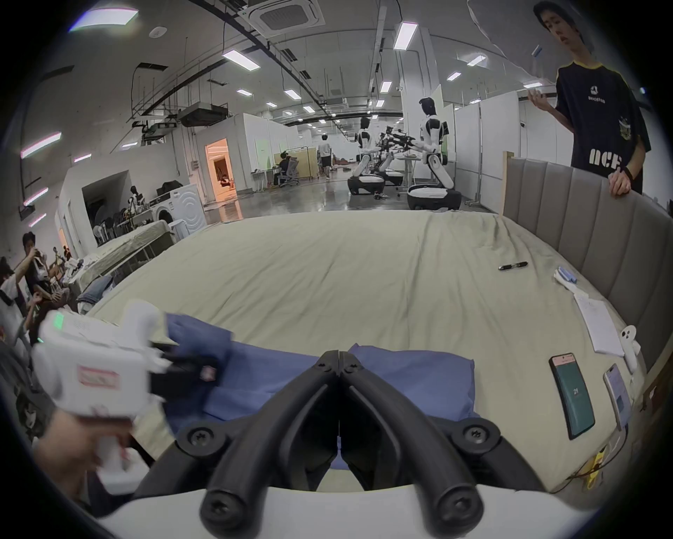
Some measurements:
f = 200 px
does the spot at pixel column 240, row 145 exceed 3 m in distance from the camera
(A) No
(B) Yes
Answer: B
Guess how far the spot at pixel column 416, row 155 is from the lens.
(A) 0.84 m
(B) 6.02 m
(C) 3.13 m
(D) 1.62 m
Answer: C
how far apart the spot at pixel column 243, row 194 and the spot at pixel column 337, row 141
(A) 4.02 m
(B) 2.43 m
Answer: A
distance the spot at pixel column 240, row 145 and the spot at pixel column 367, row 215
(A) 7.22 m
(B) 4.89 m
Answer: A
Determine whether the spot at pixel column 487, row 147 or the spot at pixel column 337, row 141 is closer to the camera.
(A) the spot at pixel column 337, row 141
(B) the spot at pixel column 487, row 147
Answer: B
What's the length of the vector from the spot at pixel column 416, row 155 to the spot at pixel column 194, row 141?
(A) 16.16 m
(B) 7.75 m
(C) 33.70 m
(D) 3.71 m
Answer: B
what depth is the spot at pixel column 194, row 141 at
(A) 14.37 m
(B) 8.70 m
(C) 3.19 m
(D) 5.27 m
Answer: D
